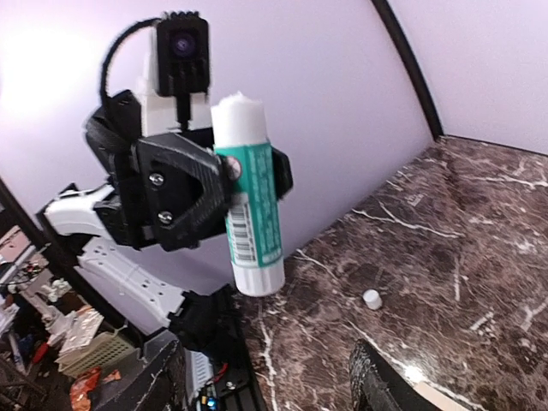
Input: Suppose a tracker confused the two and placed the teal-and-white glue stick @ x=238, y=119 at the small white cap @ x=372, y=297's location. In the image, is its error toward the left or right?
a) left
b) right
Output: b)
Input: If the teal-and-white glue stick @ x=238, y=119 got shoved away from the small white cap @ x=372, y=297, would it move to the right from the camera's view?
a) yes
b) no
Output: b)
